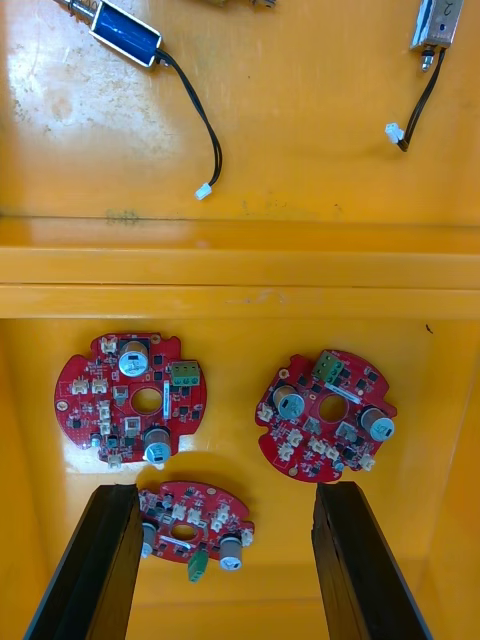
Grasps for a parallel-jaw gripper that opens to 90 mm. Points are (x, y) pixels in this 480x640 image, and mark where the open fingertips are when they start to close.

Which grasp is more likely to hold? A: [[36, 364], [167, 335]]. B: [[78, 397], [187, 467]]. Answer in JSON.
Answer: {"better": "A", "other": "finger_hits_object"}

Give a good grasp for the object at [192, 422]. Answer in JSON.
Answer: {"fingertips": [[56, 441], [191, 442]]}

